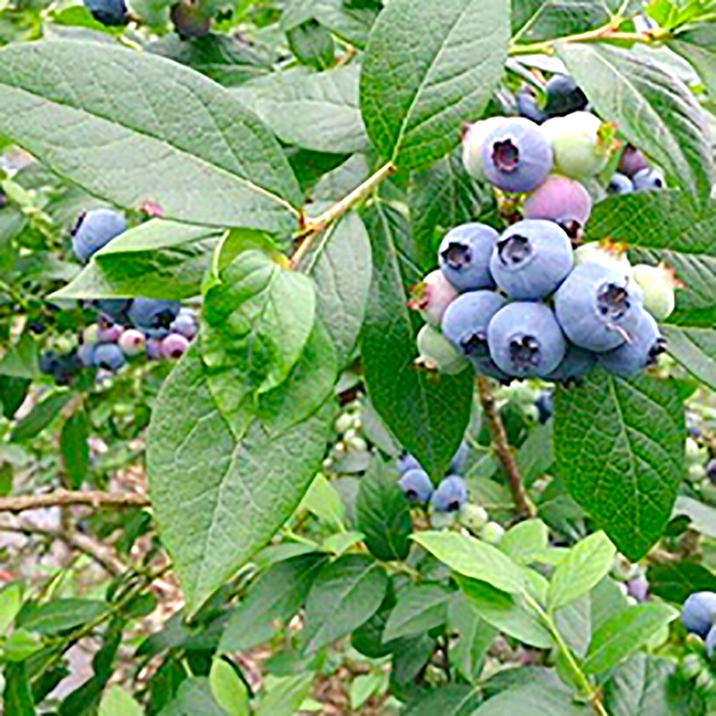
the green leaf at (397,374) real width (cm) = 2.1
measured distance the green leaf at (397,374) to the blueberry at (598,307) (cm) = 7.2
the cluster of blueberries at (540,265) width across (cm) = 4.4
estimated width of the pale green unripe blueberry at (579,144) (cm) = 1.2
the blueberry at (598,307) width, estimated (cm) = 1.5
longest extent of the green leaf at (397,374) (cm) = 5.3
